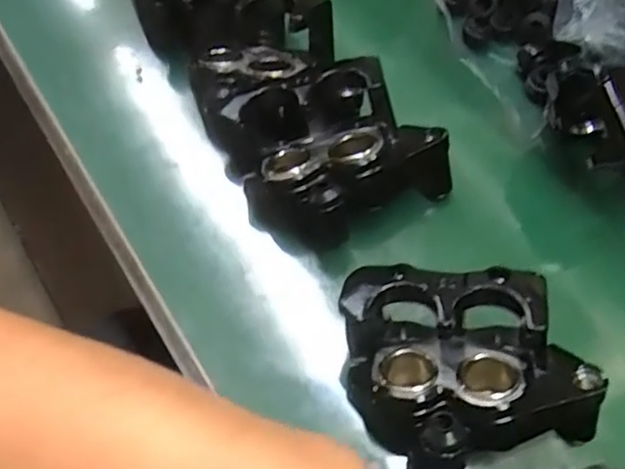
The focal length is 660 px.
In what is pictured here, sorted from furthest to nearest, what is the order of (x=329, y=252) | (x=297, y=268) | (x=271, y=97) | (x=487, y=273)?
(x=297, y=268) → (x=329, y=252) → (x=271, y=97) → (x=487, y=273)

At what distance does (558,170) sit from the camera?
1.232ft

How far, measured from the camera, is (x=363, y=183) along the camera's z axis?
1.032 feet

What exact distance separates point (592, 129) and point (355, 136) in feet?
0.407

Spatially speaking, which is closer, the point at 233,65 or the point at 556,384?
the point at 556,384

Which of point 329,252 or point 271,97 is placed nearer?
point 271,97

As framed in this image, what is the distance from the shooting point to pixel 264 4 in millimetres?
351

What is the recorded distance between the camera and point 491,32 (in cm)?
39.9

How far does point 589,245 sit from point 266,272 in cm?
102.7

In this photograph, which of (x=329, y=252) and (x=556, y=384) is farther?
(x=329, y=252)

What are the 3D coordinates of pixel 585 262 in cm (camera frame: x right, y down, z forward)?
(16.8, 1.7, 40.4)

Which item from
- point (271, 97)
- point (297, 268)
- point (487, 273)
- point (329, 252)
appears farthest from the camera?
point (297, 268)

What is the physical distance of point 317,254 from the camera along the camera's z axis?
14.07 inches

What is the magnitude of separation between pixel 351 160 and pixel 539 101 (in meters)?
0.134

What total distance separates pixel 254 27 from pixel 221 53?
0.023m

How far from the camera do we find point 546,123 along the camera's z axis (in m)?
0.367

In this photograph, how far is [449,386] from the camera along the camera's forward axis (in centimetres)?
26.5

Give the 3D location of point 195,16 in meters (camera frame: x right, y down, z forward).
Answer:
(-0.065, -0.121, 0.369)

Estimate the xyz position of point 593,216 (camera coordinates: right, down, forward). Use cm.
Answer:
(16.3, -1.1, 38.0)

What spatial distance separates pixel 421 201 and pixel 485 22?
13.1 cm

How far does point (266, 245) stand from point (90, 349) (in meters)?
1.097

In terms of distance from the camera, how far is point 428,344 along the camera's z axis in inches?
11.35

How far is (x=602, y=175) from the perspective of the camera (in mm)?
356
